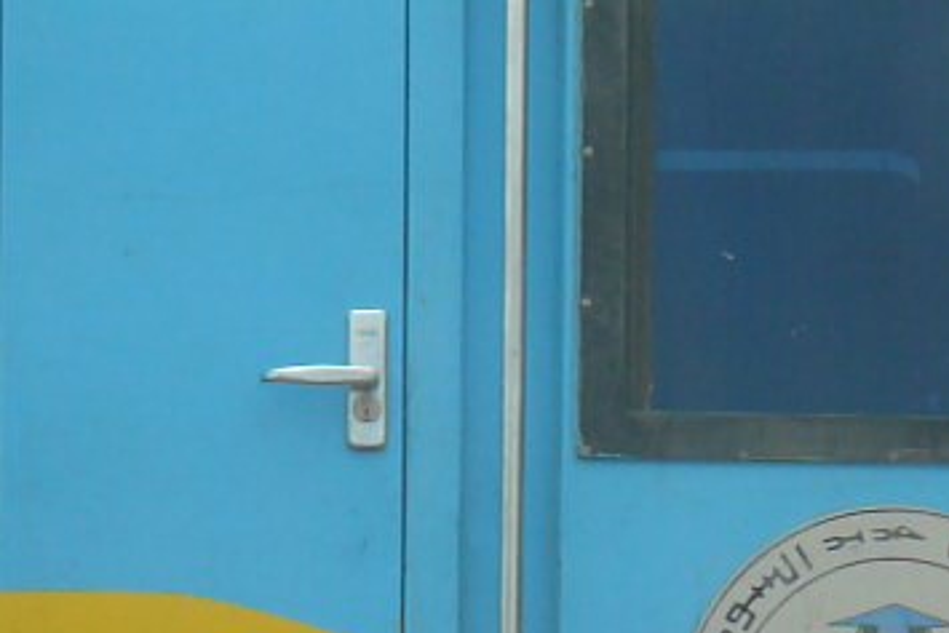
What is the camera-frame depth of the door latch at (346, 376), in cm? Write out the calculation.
Edges: (356, 308), (356, 451)
Real size across the view: about 19.0 cm
Size in pixels = 451 - 308 = 143 px
Focal length: about 9880 px
Distance = focal length * real size / size in pixels = 9880 * 19.0 / 143 = 1312.7 cm
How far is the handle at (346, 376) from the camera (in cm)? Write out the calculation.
Edges: (357, 308), (357, 451)
Real size across the view: about 19.0 cm
Size in pixels = 451 - 308 = 143 px
Distance = focal length * real size / size in pixels = 9880 * 19.0 / 143 = 1312.7 cm
